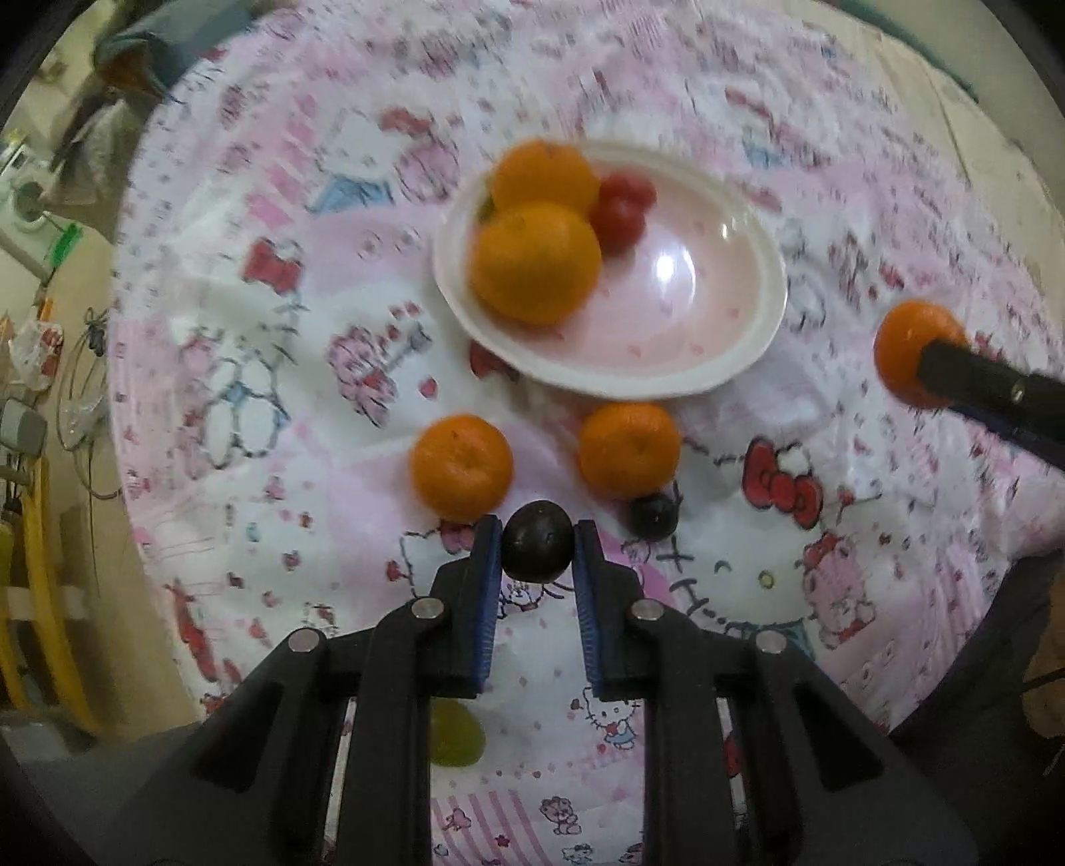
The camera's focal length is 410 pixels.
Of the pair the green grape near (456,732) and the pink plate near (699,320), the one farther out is the pink plate.
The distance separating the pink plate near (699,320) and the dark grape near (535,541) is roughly 161 millimeters.
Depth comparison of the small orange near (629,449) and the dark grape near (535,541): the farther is the small orange.
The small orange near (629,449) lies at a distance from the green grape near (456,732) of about 135 millimeters.
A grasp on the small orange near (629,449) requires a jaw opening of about 45 millimeters.
